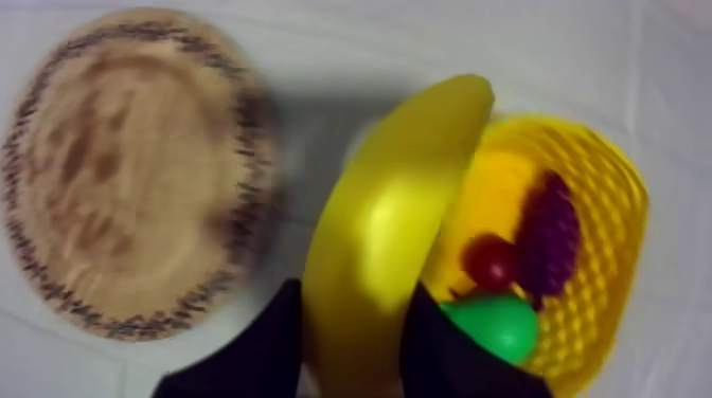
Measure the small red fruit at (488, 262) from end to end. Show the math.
Actual span ~ 4.9 cm
Edge pixels: (488, 234), (488, 292)
Apparent span = 292 - 234 = 58 px
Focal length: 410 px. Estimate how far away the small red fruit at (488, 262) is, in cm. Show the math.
Distance from the camera = focal length * actual span / apparent span = 410 * 4.9 / 58 = 34.6 cm
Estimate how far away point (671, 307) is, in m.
0.391
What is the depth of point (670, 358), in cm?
39.5
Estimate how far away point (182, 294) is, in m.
0.320
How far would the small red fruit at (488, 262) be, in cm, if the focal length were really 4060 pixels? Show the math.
Distance from the camera = focal length * actual span / apparent span = 4060 * 4.9 / 58 = 343.0 cm
